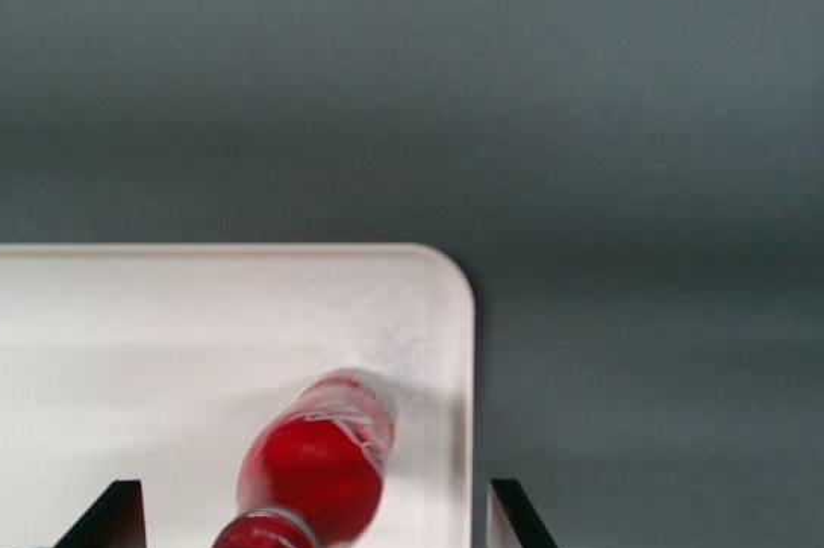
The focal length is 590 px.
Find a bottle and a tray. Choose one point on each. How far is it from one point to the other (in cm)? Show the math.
Bottle: at (311, 476), depth: about 19.5 cm
Tray: at (31, 374), depth: about 33.5 cm
Difference in the image plane: about 17.1 cm
Depth difference = 33.5 - 19.5 = 14.0 cm
Distance = sqrt(difference in the image plane^2 + depth difference^2) = sqrt(17.1^2 + 14.0^2) = 22.1 cm
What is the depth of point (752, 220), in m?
0.30
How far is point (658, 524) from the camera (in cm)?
30.6
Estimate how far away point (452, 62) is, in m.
0.31
